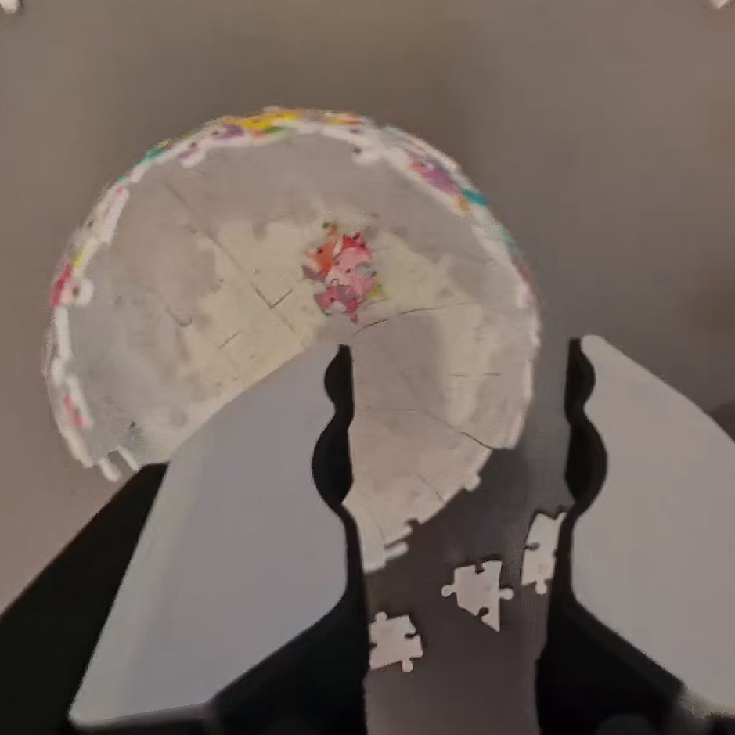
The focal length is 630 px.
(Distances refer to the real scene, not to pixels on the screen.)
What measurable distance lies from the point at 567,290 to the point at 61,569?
217 millimetres

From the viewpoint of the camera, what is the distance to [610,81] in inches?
8.88

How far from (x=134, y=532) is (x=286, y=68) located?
0.187m

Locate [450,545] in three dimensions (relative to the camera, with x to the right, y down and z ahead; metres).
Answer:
(0.043, 0.086, 0.296)

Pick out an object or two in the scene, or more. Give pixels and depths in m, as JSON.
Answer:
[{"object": "half-built puzzle ball", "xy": [235, 315], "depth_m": 0.169}]

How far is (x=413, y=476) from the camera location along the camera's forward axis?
0.189 metres

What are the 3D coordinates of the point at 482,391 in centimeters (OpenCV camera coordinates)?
(3.4, 0.7, 17.6)

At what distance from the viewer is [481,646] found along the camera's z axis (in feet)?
1.040

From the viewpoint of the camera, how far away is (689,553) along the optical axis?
0.071m

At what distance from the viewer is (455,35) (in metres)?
0.222

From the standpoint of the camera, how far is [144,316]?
15.5cm

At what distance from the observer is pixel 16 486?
28.2 cm

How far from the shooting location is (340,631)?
70mm
